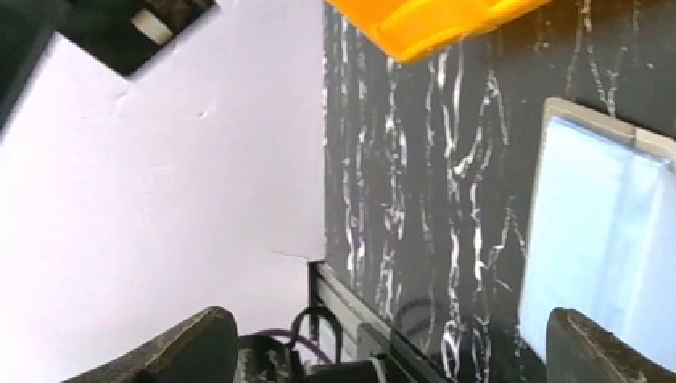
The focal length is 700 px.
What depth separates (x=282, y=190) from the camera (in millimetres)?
797

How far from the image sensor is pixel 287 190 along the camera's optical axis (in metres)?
0.798

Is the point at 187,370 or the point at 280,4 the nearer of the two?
the point at 187,370

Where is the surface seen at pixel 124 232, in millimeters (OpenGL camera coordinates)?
(-223, -45, -769)

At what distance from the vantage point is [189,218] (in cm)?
78.1

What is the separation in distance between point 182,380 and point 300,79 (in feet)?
2.246

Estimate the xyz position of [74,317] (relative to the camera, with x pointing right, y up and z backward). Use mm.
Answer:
(-276, -135, -766)

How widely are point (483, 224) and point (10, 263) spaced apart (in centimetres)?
56.3

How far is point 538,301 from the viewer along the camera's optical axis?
276 millimetres

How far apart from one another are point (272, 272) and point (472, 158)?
46.4cm

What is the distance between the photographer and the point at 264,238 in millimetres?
799

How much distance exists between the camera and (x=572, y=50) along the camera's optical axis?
0.278 meters

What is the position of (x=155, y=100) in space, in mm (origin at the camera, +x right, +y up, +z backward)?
(-187, 93, -761)

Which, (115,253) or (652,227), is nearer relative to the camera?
(652,227)

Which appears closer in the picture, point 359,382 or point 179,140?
point 359,382

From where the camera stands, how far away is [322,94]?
0.795 meters

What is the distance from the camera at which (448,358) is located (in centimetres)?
41.7

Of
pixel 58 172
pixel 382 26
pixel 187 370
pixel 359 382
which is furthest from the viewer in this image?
pixel 58 172

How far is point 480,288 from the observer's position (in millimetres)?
368

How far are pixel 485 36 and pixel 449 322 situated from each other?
169 millimetres

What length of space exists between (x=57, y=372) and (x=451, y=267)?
1.740 feet

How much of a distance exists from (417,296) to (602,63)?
0.829ft

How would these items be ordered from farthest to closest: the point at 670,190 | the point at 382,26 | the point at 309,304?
the point at 309,304 > the point at 382,26 > the point at 670,190
